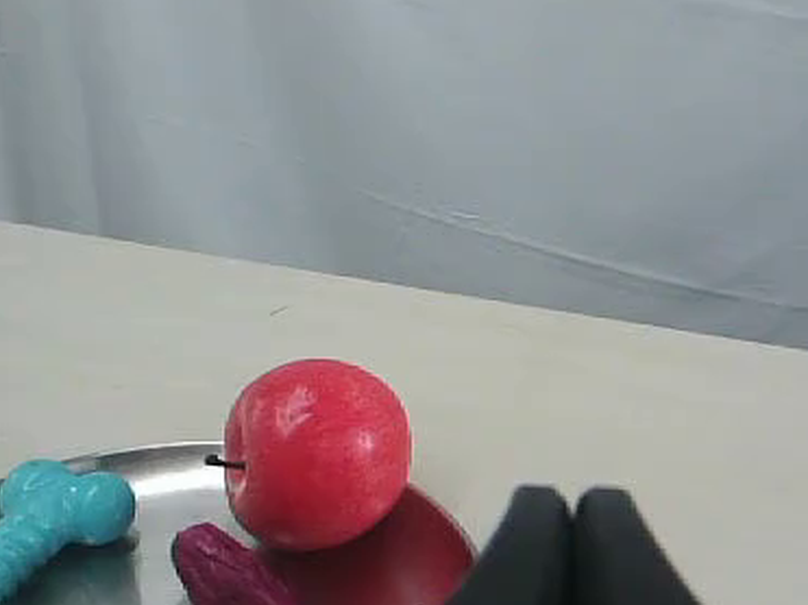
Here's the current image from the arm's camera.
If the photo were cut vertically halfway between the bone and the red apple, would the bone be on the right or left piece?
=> left
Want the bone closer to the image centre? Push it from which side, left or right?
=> left
